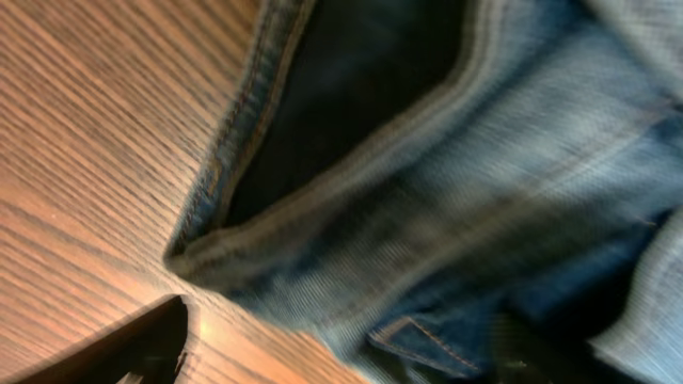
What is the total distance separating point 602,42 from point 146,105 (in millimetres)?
104

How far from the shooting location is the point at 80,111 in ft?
0.29

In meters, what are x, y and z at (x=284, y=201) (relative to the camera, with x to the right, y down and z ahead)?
(-0.016, 0.002, 0.094)

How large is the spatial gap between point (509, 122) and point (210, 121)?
7.2 centimetres

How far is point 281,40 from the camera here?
2.98 inches

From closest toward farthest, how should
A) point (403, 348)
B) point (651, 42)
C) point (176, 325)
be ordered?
1. point (651, 42)
2. point (176, 325)
3. point (403, 348)

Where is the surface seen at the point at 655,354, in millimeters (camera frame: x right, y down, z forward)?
(95, 49, 104)

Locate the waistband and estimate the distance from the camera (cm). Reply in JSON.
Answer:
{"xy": [351, 171], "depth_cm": 8.8}

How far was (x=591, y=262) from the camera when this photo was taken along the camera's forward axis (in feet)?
0.31

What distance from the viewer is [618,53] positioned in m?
0.07

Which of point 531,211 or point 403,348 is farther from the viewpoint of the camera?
point 403,348

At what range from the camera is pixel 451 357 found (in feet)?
0.38

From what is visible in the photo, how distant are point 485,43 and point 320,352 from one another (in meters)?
0.11

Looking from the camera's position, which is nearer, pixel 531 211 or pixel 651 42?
pixel 651 42

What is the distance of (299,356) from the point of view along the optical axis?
4.97 inches

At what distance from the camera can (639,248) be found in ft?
0.29

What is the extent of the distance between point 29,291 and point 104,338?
0.300ft

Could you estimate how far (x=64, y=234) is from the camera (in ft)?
0.36
